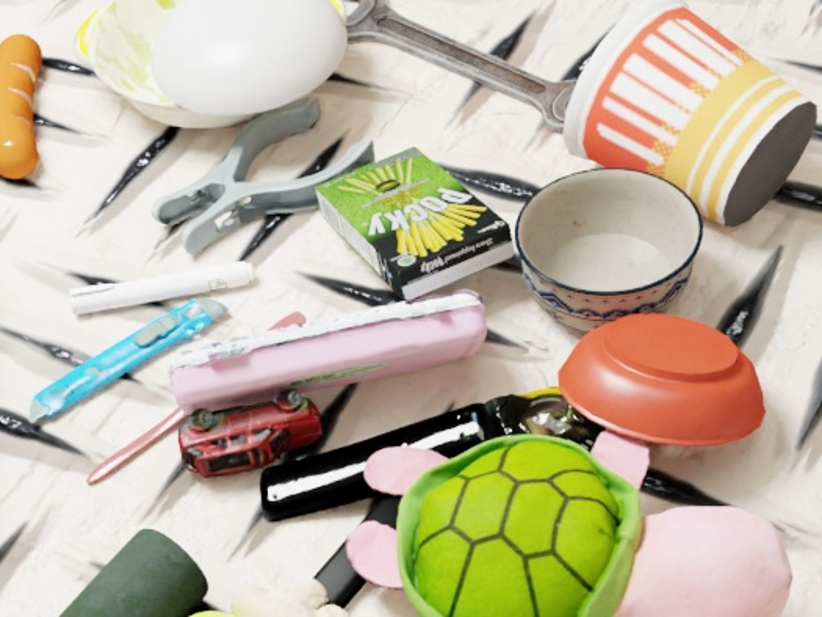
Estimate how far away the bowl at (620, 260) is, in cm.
92.8
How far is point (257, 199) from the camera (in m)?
1.032
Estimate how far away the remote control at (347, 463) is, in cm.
86.8
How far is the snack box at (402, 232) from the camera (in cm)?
98.3
